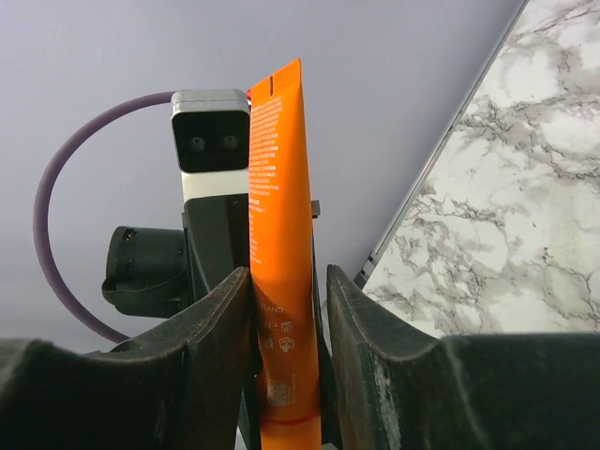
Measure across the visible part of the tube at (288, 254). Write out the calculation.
Physical size ≈ 2.2 cm
Edge pixels: (251, 256), (310, 254)
Size in the image = √((310 − 251)² + (256 − 254)²) = 59 px
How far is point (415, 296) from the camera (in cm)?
52.7
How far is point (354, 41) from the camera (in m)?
0.571
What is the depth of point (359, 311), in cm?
9.4
